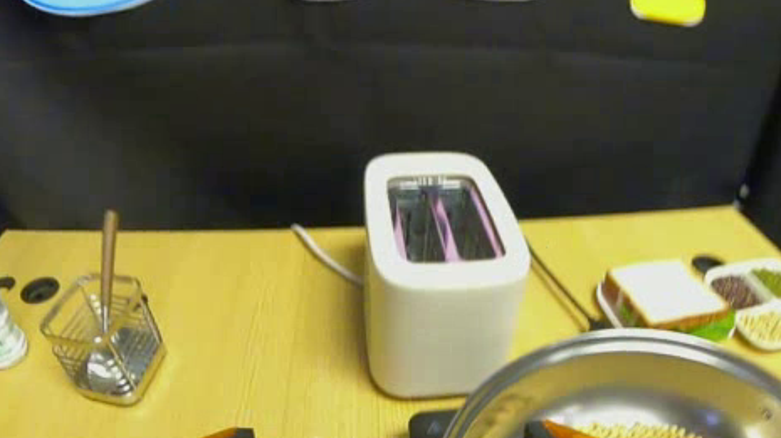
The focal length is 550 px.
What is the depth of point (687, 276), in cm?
52.9
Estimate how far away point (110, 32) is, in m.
0.643
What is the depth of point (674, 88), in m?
0.822
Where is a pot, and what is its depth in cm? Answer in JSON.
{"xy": [657, 388], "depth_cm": 34.3}
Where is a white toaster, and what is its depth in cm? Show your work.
Position in the image: (447, 245)
Edges: (366, 275), (527, 273)
Size in pixels = √((527 - 366)² + (275 - 273)²) = 161 px
Physical size ≈ 12.1 cm
Depth = focal length × physical size / size in pixels = 550 × 12.1 / 161 = 41.3 cm
